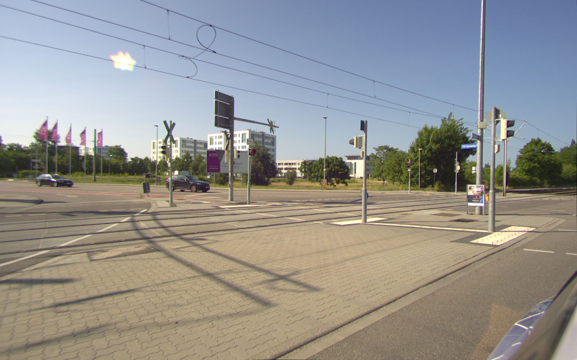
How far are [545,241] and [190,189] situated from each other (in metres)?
25.6

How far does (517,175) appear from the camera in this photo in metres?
60.7

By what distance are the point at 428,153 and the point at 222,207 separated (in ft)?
114

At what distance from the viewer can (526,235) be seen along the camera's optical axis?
25.5 ft

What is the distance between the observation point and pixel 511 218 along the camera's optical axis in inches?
432

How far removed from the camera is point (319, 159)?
5428 centimetres

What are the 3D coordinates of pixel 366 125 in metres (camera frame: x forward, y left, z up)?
(10.50, -2.89, 1.73)

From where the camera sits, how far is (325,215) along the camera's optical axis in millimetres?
12326

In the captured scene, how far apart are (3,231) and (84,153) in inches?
2838

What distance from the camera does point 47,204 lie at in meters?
15.7

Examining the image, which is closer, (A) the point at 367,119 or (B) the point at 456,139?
(A) the point at 367,119

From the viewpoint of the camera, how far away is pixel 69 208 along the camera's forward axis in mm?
13754

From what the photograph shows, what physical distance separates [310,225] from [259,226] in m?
1.66

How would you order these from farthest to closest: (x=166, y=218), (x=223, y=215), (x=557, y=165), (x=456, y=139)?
(x=557, y=165), (x=456, y=139), (x=223, y=215), (x=166, y=218)

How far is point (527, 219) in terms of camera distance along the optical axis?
1067 centimetres

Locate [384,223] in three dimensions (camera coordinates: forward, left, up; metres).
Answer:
(10.05, -3.37, -1.52)

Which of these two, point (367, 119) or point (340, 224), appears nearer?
point (340, 224)

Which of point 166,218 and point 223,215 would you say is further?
point 223,215

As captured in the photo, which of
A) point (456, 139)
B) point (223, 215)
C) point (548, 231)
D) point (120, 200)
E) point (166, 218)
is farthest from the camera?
point (456, 139)

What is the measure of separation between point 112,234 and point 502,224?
11.6 meters

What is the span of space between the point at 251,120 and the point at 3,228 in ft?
49.2

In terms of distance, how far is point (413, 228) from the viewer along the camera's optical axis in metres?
8.88

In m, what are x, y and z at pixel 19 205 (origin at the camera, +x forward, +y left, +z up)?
(14.85, 13.21, -1.40)
